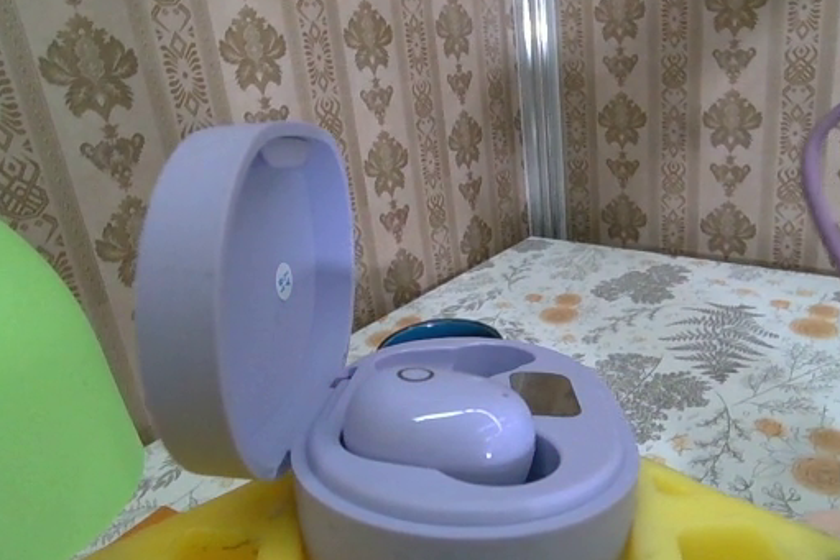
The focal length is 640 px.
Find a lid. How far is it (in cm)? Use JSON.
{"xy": [247, 253], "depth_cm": 7.8}
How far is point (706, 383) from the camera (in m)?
0.521
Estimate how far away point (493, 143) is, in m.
0.862
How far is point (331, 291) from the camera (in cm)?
10.4
